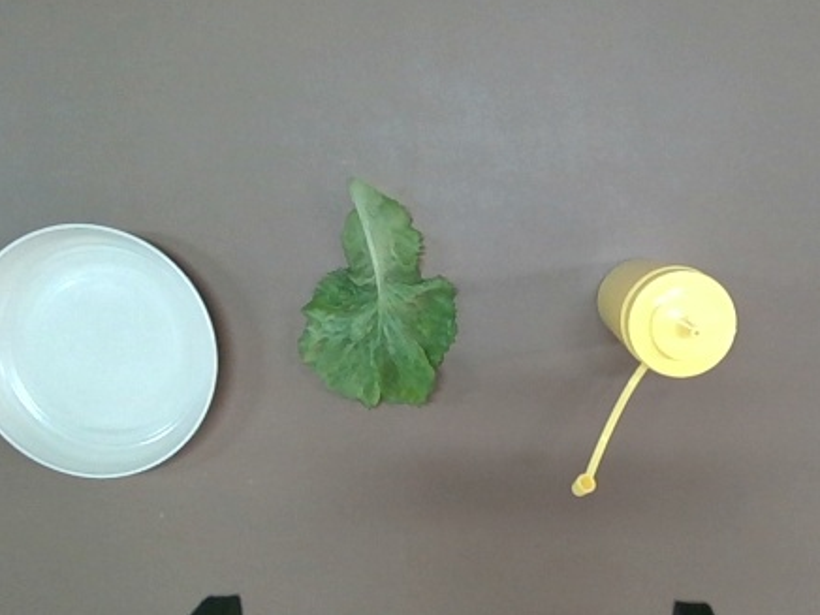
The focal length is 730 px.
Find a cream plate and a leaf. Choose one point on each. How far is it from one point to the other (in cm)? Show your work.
Cream plate: pixel (87, 337), depth ≈ 57.5 cm
Leaf: pixel (377, 341), depth ≈ 56.1 cm
Difference in the image plane ≈ 23.4 cm
Depth difference = 57.5 − 56.1 = 1.4 cm
Total distance = √(difference in the image plane² + depth difference²) = √(23.4² + 1.4²) = 23.4 cm
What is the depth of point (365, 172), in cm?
56.1
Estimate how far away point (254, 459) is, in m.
0.595
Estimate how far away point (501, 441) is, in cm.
59.1
